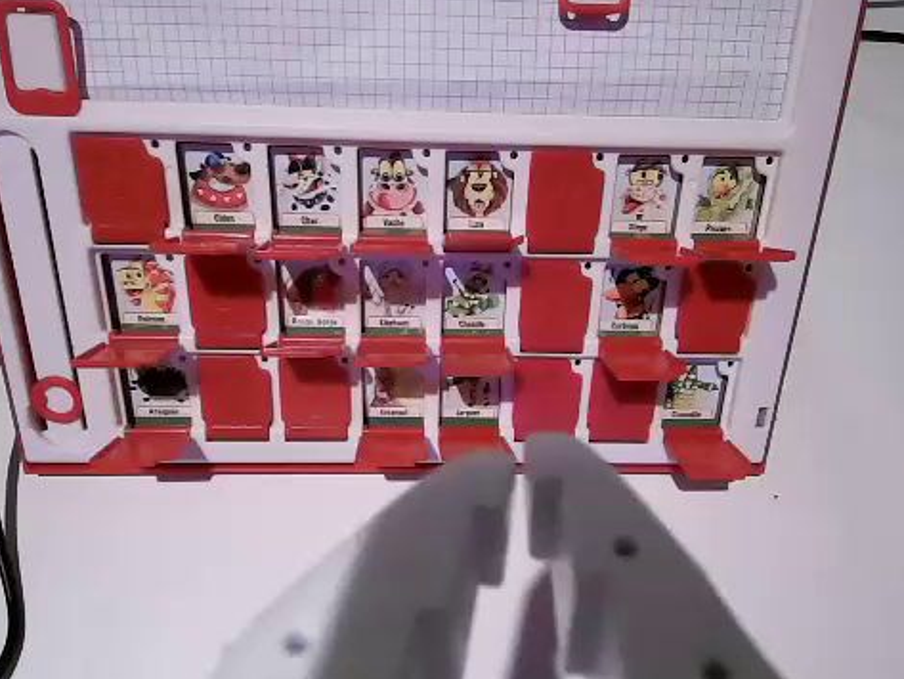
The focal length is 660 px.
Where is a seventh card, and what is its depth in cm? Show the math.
Location: (648, 194)
Edge pixels: (645, 157), (645, 236)
Size in the image = 236 - 157 = 79 px
Physical size ≈ 2.8 cm
Distance from the camera = focal length * physical size / size in the image = 660 * 2.8 / 79 = 23.4 cm
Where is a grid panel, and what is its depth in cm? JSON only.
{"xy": [408, 31], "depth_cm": 22.2}
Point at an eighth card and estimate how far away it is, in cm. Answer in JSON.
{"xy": [727, 194], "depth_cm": 25.0}
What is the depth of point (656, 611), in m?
0.068
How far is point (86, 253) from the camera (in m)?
0.242
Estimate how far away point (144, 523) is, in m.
0.274
